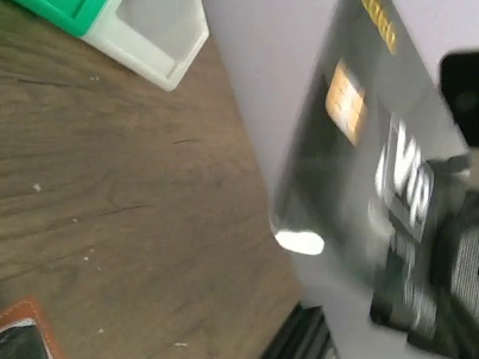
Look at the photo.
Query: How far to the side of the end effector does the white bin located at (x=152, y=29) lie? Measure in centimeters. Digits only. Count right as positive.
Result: -10.8
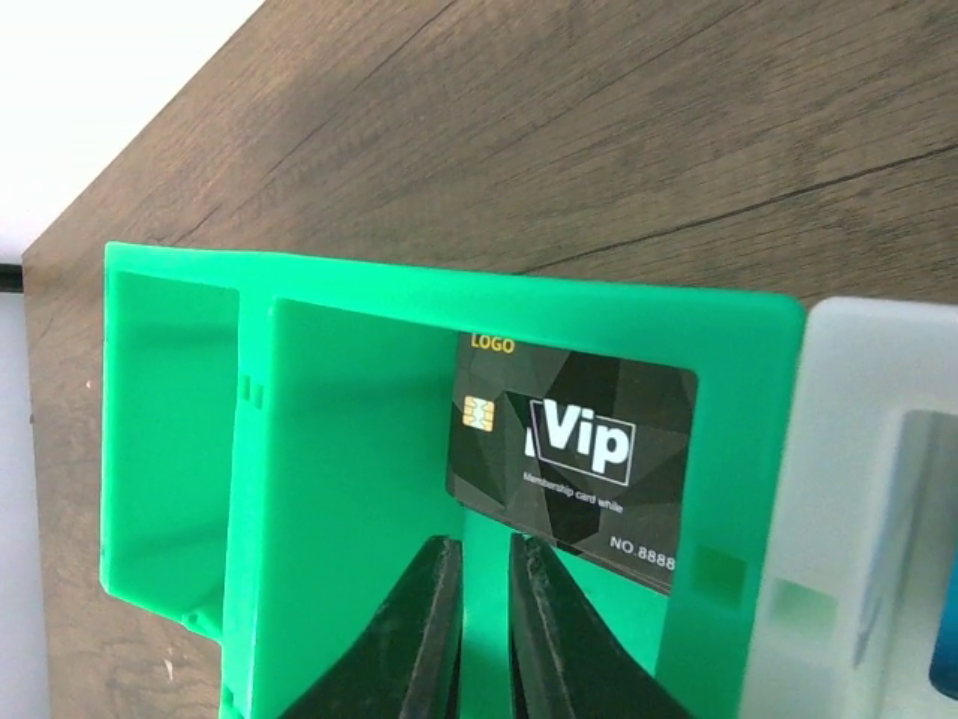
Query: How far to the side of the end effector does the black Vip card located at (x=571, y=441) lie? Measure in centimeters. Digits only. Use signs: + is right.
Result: +2.1
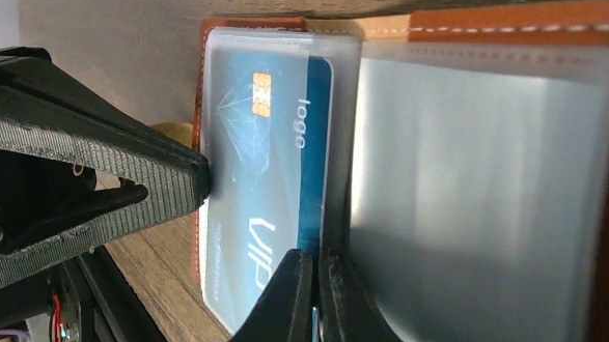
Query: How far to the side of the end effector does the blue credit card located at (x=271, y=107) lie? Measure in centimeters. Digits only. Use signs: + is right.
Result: -1.1
